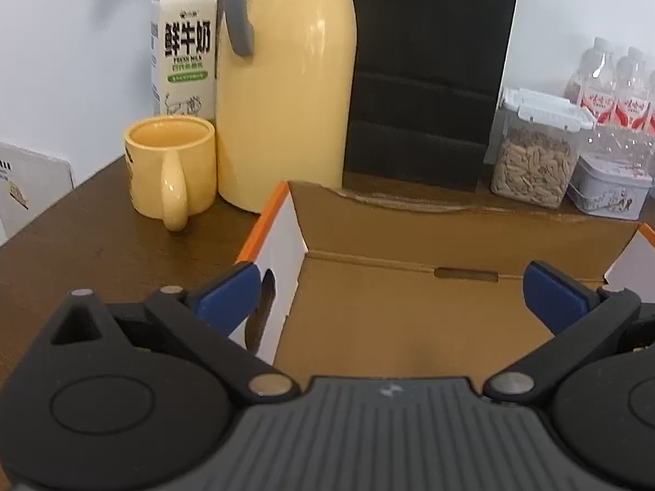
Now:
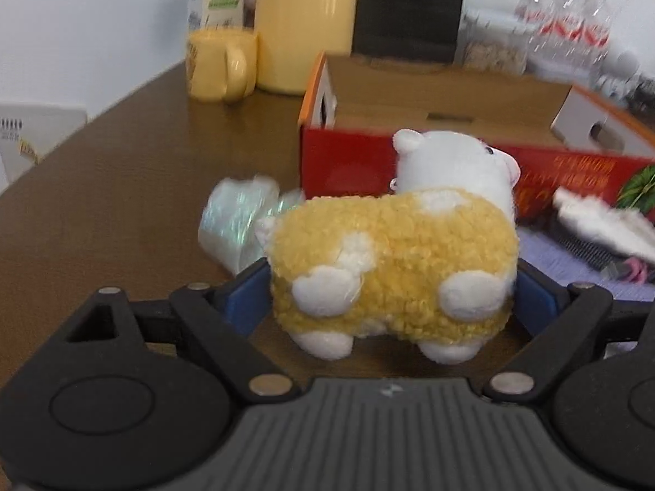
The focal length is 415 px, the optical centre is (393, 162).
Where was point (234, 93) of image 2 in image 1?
[174, 221]
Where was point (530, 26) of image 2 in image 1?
[584, 117]
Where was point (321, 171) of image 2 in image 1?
hidden
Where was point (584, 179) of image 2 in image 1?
hidden
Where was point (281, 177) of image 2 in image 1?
hidden
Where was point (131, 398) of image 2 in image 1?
on the gripper
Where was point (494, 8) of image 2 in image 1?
[539, 87]
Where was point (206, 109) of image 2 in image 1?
[142, 236]
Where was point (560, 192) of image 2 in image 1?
out of view
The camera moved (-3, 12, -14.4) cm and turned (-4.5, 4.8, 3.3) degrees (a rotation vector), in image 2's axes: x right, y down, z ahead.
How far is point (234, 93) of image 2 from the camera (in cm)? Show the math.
Match in image 1: (174, 221)
Lens distortion: too large to triangulate
Depth by eye ~ 44.9 cm
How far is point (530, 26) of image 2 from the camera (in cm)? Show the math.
Match in image 1: (584, 117)
Lens distortion: too large to triangulate
Depth by eye ~ 61.0 cm
